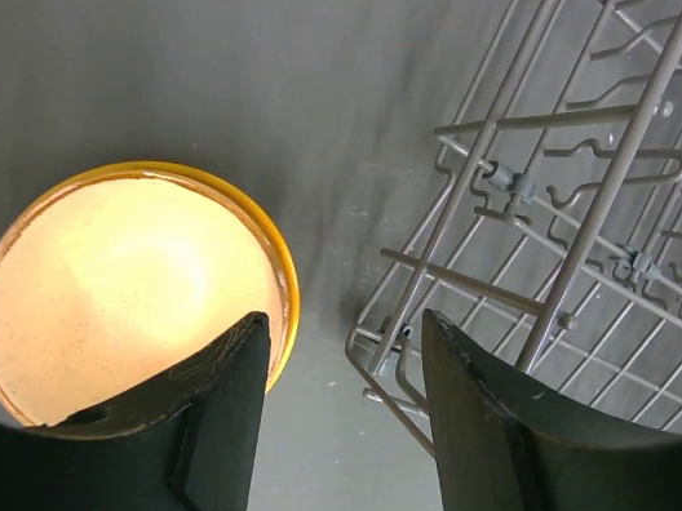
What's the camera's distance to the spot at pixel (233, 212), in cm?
20.6 centimeters
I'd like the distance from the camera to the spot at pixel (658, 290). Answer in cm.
36.0 centimeters
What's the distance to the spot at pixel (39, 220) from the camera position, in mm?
173 millimeters
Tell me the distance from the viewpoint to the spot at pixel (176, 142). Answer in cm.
24.9 centimeters
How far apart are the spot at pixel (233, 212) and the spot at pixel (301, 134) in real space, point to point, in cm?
8.0 centimeters
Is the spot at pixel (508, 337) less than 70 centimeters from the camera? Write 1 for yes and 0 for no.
1
